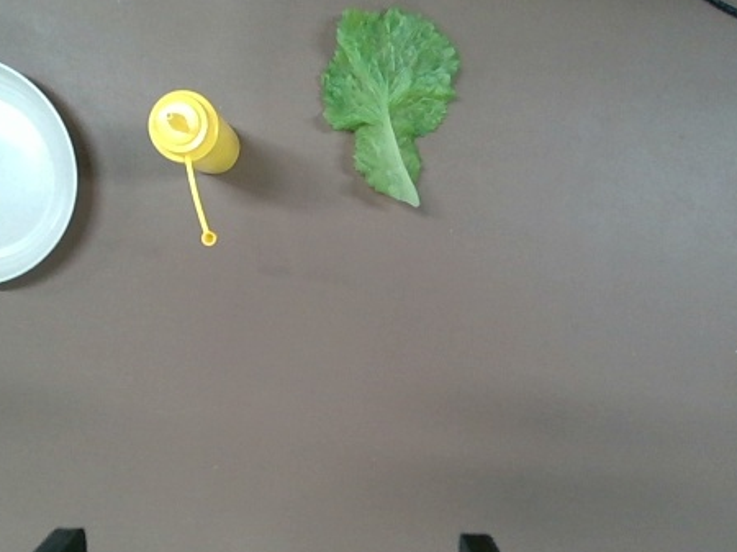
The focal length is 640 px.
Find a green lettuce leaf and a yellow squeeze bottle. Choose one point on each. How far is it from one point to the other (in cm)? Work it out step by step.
Green lettuce leaf: pixel (390, 72), depth ≈ 54.3 cm
Yellow squeeze bottle: pixel (190, 133), depth ≈ 42.0 cm
Difference across the image ≈ 17.1 cm
Depth difference = 54.3 − 42.0 = 12.3 cm
Straight-line distance = √(difference across the image² + depth difference²) = √(17.1² + 12.3²) = 21.1 cm
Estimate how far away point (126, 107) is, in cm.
56.3
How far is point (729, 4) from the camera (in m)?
0.55
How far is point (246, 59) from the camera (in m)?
0.56
